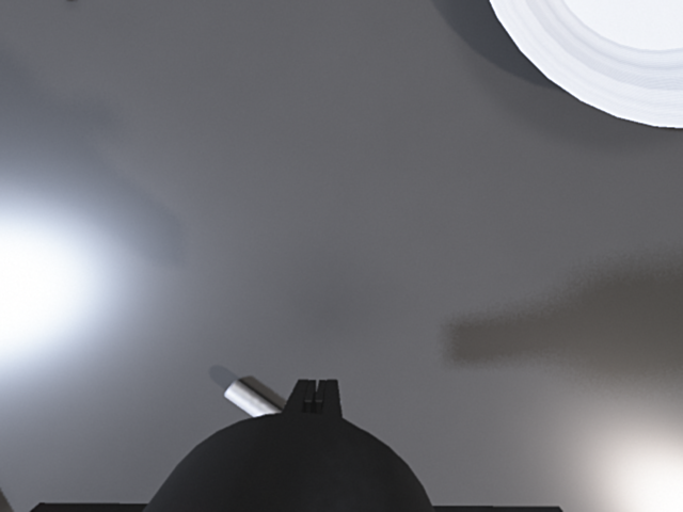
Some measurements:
Say the depth of pixel 59,187.
Answer: 0.193 metres
Give the depth of pixel 665,153 relative to the camera.
Answer: 0.194 metres
Please compute the straight-line distance between pixel 59,187 and pixel 665,153.
Answer: 0.304 metres
